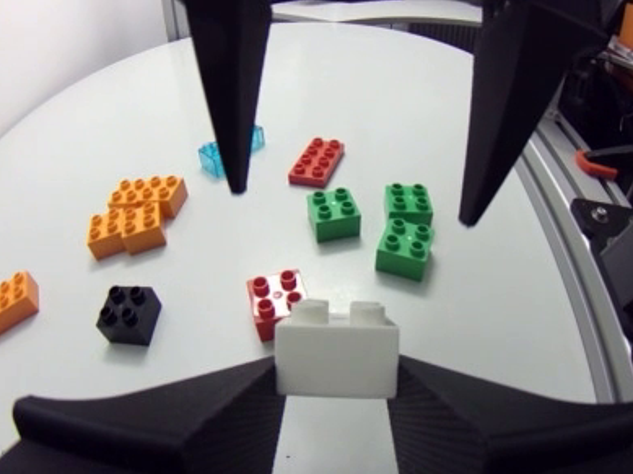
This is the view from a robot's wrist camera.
- If the image were rotated a full 360 degrees, which side would the orange brick at (106, 245) be on, left or right?
- left
- Were the wrist camera rolled upside down about its lens axis, would the orange brick at (106, 245) show up to the right or left of the small green brick at (334, 210)?
- right
